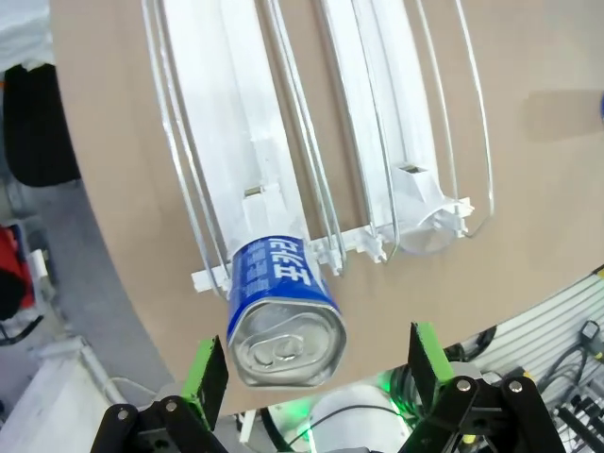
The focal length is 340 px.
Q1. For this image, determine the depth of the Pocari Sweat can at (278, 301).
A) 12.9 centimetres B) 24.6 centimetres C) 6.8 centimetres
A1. A

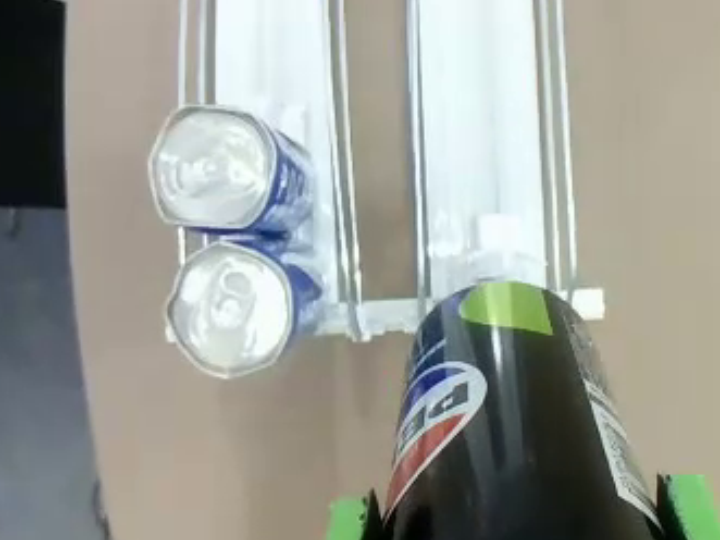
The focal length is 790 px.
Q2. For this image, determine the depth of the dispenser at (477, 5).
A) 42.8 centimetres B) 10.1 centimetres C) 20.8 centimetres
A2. A

